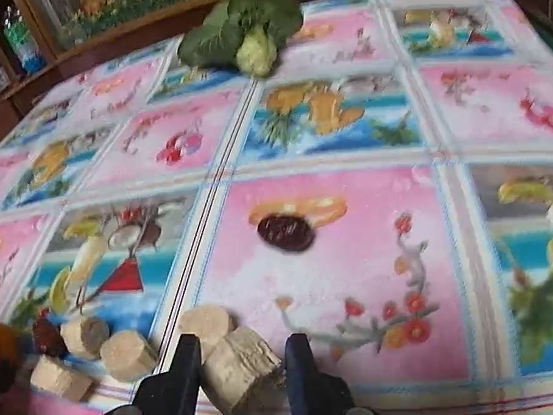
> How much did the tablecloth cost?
I can't tell its price from the photo.
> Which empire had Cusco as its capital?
The Inca Empire
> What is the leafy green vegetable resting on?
The patterned tablecloth
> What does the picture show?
A dark gripper holds a beige chunk over a colourful patterned tablecloth, with more beige pieces, dark wrinkled items and a leafy green vegetable lying on it.
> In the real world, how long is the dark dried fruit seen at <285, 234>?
2.9cm
